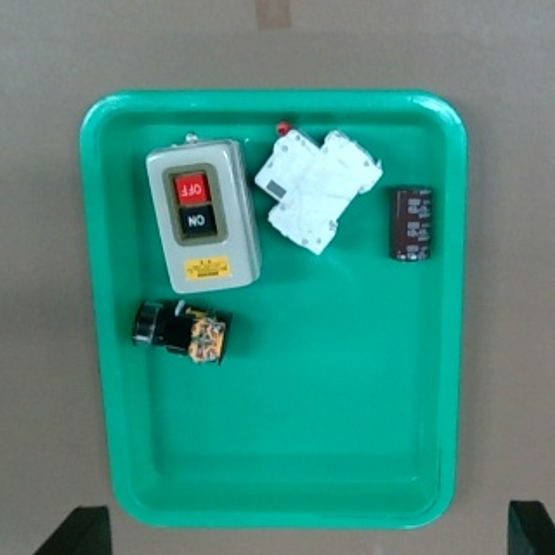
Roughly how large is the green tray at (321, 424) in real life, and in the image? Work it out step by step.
Real size ~ 33.0 cm
Opposite edges: (273, 91), (273, 524)
Size in the image = 524 - 91 = 433 px
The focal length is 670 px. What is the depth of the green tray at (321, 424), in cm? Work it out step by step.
Distance from the camera = focal length * real size / size in the image = 670 * 33.0 / 433 = 51.1 cm
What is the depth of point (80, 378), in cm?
52.8
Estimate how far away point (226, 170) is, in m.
0.43
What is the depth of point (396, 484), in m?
0.54
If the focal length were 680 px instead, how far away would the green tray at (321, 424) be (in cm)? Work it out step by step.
Distance from the camera = focal length * real size / size in the image = 680 * 33.0 / 433 = 51.8 cm
